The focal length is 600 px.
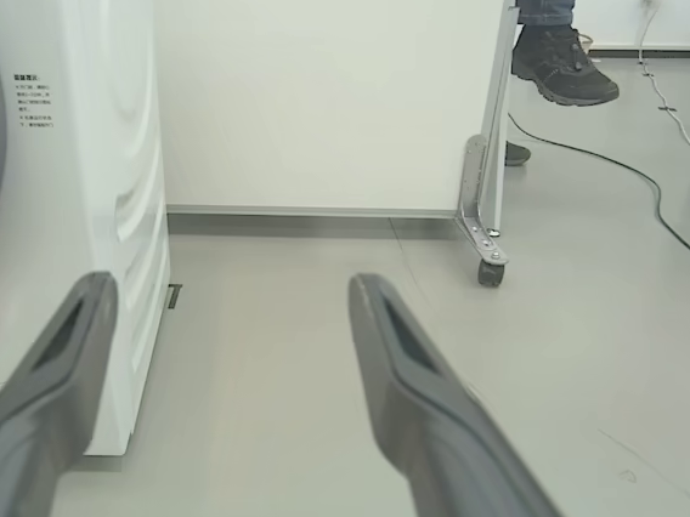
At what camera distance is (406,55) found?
101.4 cm

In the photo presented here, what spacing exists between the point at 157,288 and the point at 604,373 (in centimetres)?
65.1

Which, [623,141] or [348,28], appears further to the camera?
[623,141]

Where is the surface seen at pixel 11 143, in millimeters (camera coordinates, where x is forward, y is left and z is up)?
(462, 280, 100)

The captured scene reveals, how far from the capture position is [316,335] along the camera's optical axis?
94.4cm

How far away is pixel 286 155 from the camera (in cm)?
110.2

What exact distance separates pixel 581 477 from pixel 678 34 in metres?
3.21

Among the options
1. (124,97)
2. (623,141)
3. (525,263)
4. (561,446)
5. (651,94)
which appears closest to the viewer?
(124,97)

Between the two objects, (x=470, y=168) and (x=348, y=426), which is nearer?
(x=348, y=426)

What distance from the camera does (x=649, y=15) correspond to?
3272mm

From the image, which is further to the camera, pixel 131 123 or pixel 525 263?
pixel 525 263

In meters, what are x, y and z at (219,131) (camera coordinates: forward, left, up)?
(1.060, 0.226, 0.230)

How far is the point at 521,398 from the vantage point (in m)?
0.85

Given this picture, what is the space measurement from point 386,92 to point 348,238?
32.2cm

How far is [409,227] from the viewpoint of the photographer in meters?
1.32

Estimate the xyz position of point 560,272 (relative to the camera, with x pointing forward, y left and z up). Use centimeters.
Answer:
(118.0, -37.6, -2.7)

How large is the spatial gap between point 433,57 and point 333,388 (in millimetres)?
554

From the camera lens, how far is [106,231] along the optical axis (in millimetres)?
557

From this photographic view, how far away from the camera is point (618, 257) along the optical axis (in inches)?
49.25

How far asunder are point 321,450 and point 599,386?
0.41m

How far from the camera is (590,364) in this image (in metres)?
0.94

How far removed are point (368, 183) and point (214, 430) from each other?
0.59 metres

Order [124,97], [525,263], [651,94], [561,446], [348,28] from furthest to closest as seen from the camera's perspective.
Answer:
[651,94]
[525,263]
[348,28]
[561,446]
[124,97]
